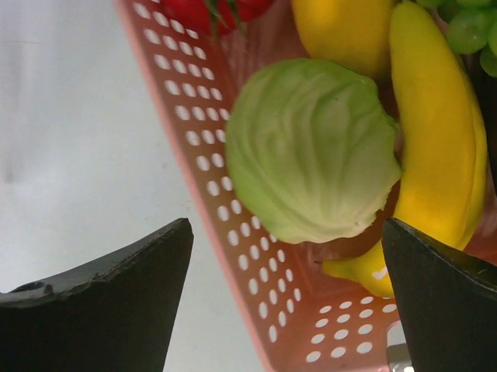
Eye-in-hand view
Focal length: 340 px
Which direction would be a mistaken instruction for sliding from the red tomato at 189,17 over to the yellow banana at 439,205 in this image, left or right?
left
Suppose the robot is aiming for the yellow banana but is positioned above the red tomato at 189,17 by mistake. To fix this, should it move right or left?
right
